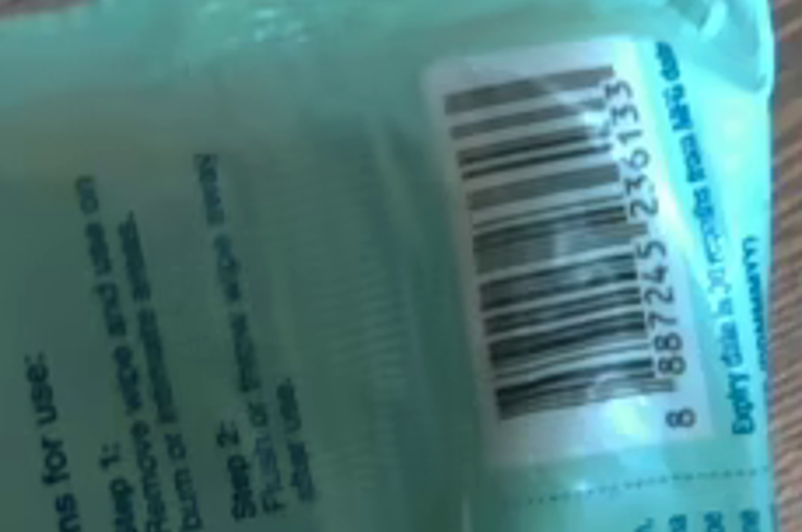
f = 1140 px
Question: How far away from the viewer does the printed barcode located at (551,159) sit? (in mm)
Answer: About 77 mm

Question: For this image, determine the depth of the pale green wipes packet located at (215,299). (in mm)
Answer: About 72 mm

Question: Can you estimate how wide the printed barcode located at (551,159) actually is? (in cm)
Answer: About 1.2 cm

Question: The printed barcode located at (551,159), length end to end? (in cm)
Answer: About 2.3 cm

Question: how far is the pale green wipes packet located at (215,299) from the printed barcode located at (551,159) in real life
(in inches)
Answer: About 1.0 in

